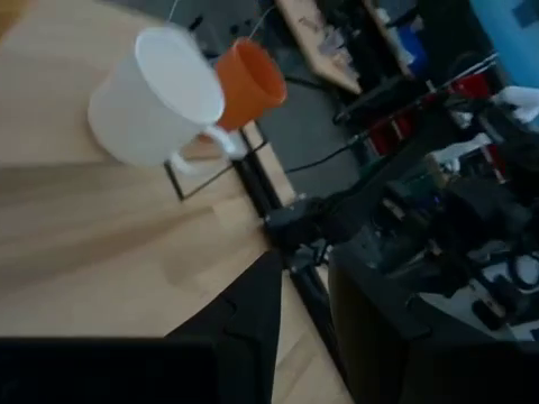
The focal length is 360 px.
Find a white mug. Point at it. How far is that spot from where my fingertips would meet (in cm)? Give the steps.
Where the fingertips would meet: at (308, 269), depth ≈ 11.0 cm
White mug: at (157, 99), depth ≈ 26.0 cm
Forward = object depth − fingertip depth = 26.0 − 11.0 = 15.0 cm
Right of the fingertips ≈ -9.4 cm
Down from the fingertips ≈ -9.5 cm
Distance = √(forward² + right² + down²) = √(15.0² + (-9.4)² + (-9.5)²) = 20.1 cm
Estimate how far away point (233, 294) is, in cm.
7.5
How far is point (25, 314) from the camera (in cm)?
33.9
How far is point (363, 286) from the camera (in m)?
0.08
